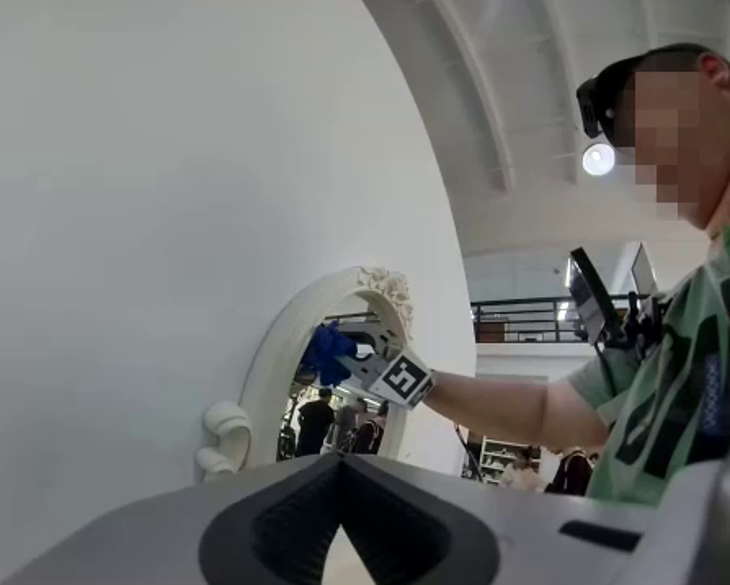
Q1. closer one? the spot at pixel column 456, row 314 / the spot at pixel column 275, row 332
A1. The spot at pixel column 275, row 332.

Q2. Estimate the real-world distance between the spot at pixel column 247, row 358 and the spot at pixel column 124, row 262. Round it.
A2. Approximately 21 cm.

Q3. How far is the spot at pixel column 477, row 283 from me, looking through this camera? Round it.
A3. Approximately 598 cm.

